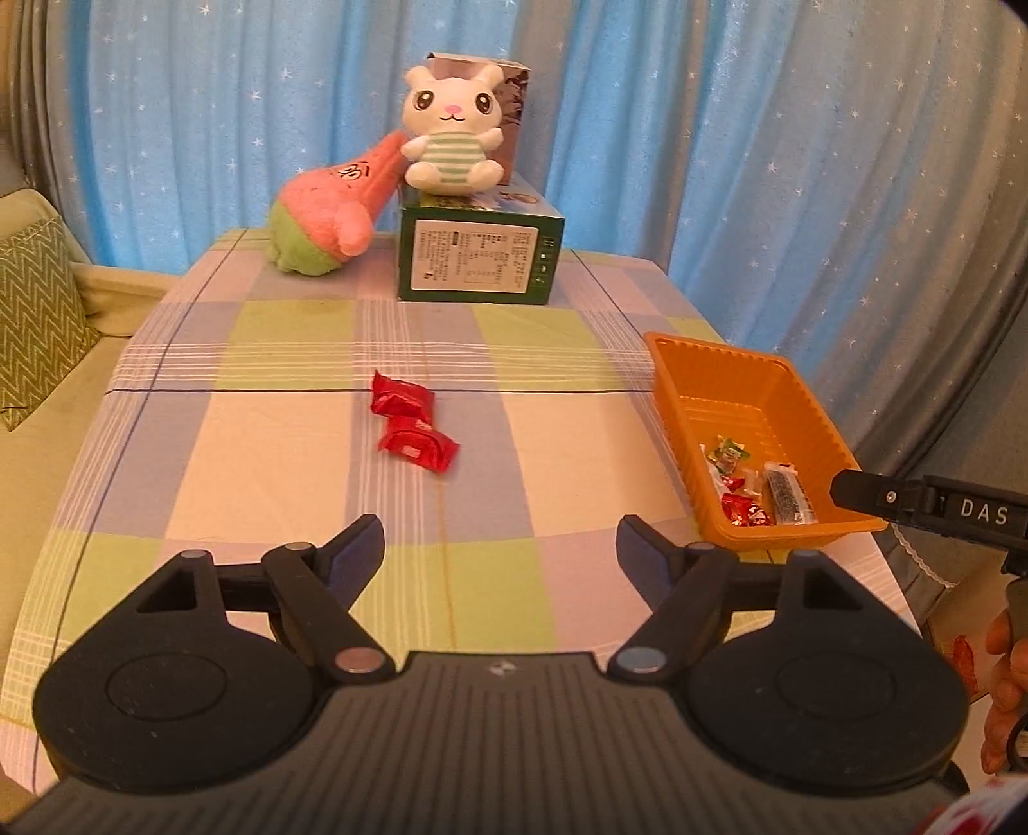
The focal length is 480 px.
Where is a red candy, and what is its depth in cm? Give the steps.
Pixel: (394, 398)
Edges: (371, 391), (432, 405)
Size in the image = √((432 - 371)² + (405 - 391)²) = 63 px
Real size ≈ 5.7 cm
Depth = focal length × real size / size in the image = 480 × 5.7 / 63 = 43.4 cm
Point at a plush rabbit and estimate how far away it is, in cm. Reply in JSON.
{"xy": [455, 117], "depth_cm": 49.6}
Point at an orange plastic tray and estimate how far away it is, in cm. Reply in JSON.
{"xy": [712, 390], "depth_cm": 53.5}
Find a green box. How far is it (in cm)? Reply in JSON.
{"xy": [490, 245], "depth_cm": 56.9}
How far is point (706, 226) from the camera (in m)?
0.877
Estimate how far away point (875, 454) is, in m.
1.135
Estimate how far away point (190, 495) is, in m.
0.326
